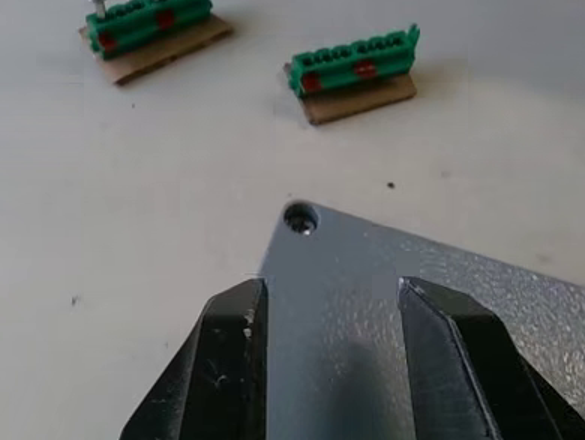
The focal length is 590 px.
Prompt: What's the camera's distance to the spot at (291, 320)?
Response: 115 millimetres.

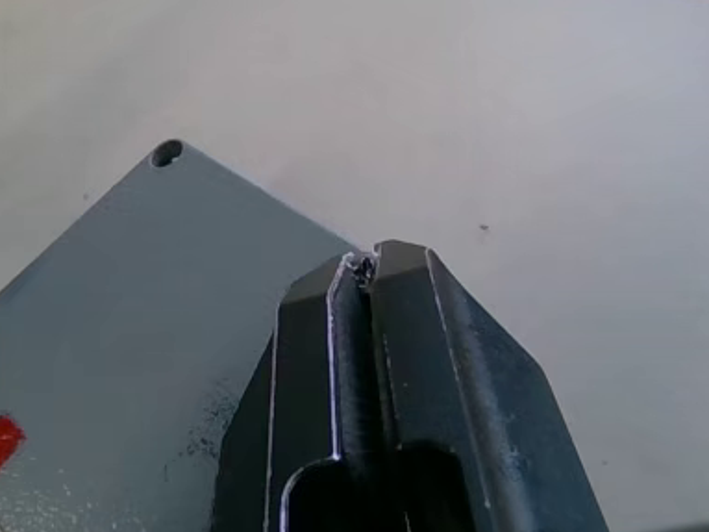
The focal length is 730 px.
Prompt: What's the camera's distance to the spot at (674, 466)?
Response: 140 millimetres.

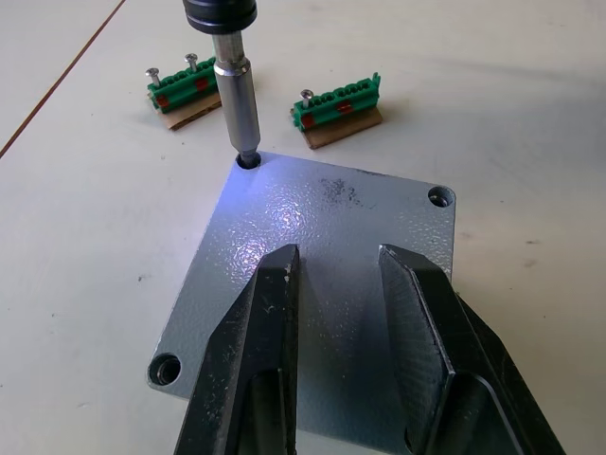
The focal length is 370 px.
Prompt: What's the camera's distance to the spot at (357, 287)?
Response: 98 millimetres.

